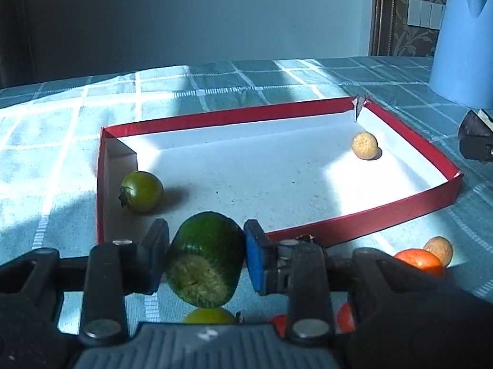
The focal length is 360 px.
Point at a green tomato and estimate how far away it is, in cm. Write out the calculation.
Pixel: (141, 192)
Endpoints: (120, 188), (162, 196)
Apparent span = √((162 − 120)² + (196 − 188)²) = 43 px
Physical span ≈ 3.4 cm
Depth = focal length × physical span / apparent span = 360 × 3.4 / 43 = 28.5 cm
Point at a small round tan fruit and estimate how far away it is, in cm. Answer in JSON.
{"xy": [437, 246], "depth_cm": 21.1}
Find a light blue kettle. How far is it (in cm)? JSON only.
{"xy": [469, 53], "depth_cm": 48.2}
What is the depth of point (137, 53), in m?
1.22
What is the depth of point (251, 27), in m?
1.16
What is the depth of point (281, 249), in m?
0.10
